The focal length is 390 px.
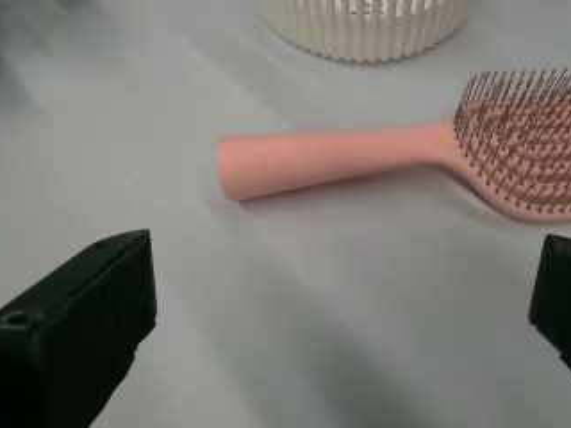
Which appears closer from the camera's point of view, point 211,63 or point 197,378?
point 197,378

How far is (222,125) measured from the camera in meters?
0.218

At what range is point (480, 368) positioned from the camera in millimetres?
138

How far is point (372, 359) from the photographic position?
14.6 cm

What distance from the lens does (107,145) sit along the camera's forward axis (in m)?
0.224

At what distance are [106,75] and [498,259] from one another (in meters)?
0.253

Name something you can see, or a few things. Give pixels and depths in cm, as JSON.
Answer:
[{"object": "basket", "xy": [366, 27], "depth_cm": 20.4}, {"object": "hairbrush", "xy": [425, 150], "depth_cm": 16.6}]

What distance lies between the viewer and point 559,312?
8.0 centimetres

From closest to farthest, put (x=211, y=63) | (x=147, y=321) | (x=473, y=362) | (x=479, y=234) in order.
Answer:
1. (x=147, y=321)
2. (x=473, y=362)
3. (x=479, y=234)
4. (x=211, y=63)

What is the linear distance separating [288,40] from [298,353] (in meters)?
0.187

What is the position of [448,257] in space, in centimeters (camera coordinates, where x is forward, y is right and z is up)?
(16.1, 6.9, -1.8)

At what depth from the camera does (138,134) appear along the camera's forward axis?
0.736 feet

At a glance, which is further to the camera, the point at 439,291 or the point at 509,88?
the point at 509,88

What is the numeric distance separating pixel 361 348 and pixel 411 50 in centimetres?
16.6

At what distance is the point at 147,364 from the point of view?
15.8cm

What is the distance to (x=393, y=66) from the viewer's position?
22.2 centimetres

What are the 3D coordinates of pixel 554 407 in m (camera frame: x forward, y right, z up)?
(0.128, 0.093, -0.067)

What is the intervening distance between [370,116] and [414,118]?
23mm
